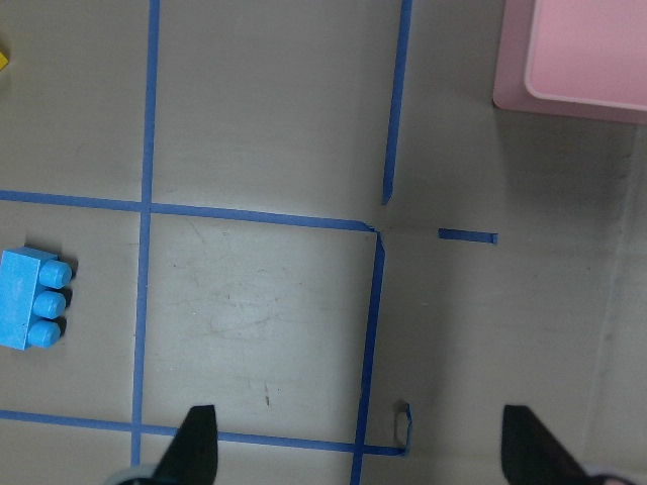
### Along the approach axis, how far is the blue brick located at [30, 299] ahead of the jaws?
Projected onto the approach axis, the distance from the fingertips to the blue brick located at [30, 299] comes to 26.4 cm.

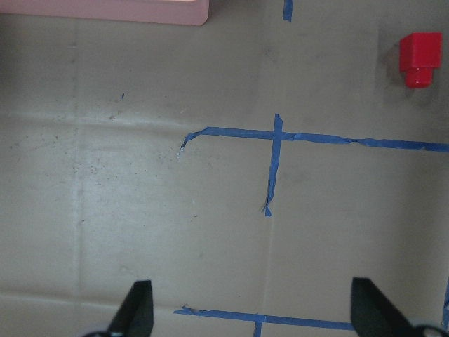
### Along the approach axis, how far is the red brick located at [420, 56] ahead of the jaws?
Projected onto the approach axis, the distance from the fingertips to the red brick located at [420, 56] comes to 21.0 cm.

